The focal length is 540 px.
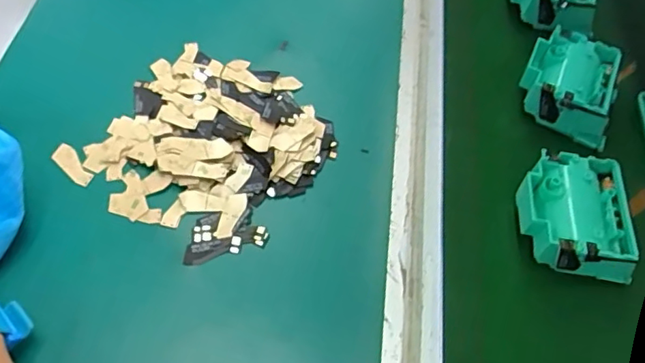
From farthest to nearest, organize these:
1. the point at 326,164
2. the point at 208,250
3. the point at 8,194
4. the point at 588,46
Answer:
the point at 588,46 → the point at 326,164 → the point at 208,250 → the point at 8,194

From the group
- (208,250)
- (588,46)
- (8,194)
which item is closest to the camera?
(8,194)

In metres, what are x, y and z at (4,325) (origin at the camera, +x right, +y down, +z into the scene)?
(-0.158, 0.072, 0.269)

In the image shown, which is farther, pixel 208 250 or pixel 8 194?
pixel 208 250

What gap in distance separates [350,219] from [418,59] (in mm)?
167

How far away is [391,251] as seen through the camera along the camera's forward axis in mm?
357

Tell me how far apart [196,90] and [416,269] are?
0.206 metres

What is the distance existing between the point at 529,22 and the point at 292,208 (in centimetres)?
29.0

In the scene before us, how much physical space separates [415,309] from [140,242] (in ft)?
0.582

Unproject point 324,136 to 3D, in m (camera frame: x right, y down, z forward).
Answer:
(0.002, -0.033, 0.399)

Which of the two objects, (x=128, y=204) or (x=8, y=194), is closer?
(x=8, y=194)

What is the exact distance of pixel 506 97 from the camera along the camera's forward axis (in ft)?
1.549

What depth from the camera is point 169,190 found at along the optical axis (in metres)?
0.358

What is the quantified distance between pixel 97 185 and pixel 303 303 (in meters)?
0.158

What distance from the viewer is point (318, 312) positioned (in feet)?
1.096

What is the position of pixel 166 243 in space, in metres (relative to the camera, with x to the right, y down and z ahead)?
(-0.099, 0.039, 0.342)

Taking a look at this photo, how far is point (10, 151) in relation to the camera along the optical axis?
0.303 metres

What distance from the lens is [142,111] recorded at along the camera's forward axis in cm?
39.6

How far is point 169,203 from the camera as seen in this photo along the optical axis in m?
0.355

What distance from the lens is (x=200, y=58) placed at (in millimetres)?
425

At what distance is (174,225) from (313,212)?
9.2cm

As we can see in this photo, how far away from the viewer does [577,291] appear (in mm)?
371
